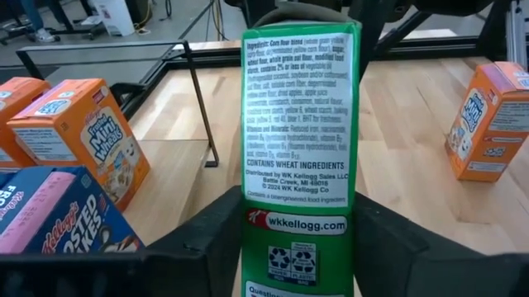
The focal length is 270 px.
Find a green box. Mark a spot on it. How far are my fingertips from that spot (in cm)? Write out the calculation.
Where the fingertips would meet: at (291, 197), depth ≈ 11.0 cm
Green box: at (301, 131), depth ≈ 8.6 cm
Ahead = object depth − fingertip depth = 8.6 − 11.0 = -2.4 cm
Right of the fingertips ≈ 0.1 cm
Down from the fingertips ≈ -2.5 cm
Distance = √(ahead² + right² + down²) = √((-2.4)² + 0.1² + (-2.5)²) = 3.5 cm
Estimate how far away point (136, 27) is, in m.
3.747
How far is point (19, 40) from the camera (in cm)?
365.2
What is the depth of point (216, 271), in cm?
6.7
